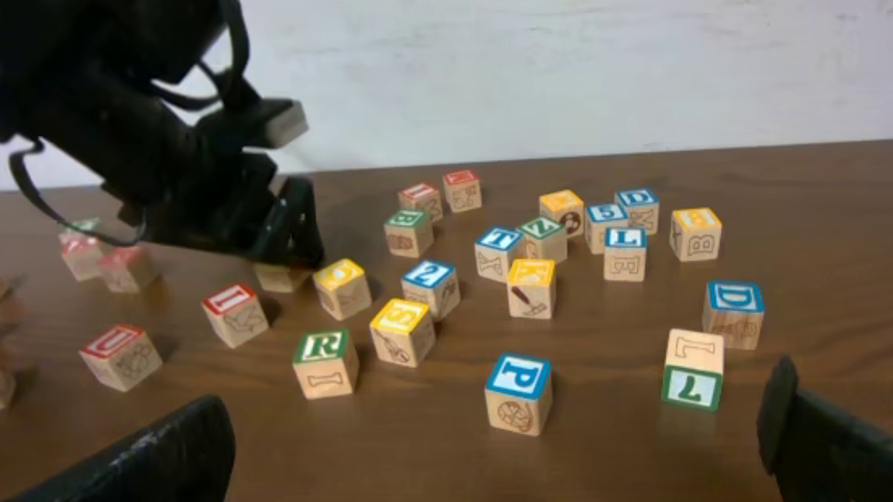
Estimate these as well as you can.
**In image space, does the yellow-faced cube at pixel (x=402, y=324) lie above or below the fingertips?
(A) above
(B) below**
A

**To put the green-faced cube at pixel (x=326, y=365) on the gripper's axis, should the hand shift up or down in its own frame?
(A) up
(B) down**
B

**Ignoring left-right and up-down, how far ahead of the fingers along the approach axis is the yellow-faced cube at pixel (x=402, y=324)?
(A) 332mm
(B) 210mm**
B

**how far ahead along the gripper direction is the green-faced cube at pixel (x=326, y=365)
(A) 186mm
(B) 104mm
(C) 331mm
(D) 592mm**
A

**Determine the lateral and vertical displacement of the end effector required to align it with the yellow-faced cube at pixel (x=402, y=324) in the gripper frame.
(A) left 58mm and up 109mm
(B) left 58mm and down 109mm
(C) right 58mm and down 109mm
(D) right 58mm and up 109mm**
B

